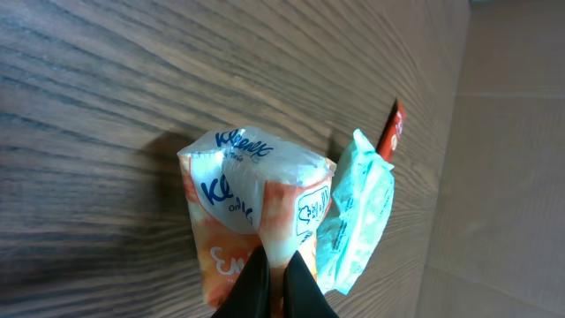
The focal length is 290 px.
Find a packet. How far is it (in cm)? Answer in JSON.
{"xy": [258, 179], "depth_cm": 8.7}
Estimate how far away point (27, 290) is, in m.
0.088
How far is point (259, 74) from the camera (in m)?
0.152
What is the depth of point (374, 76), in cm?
26.7
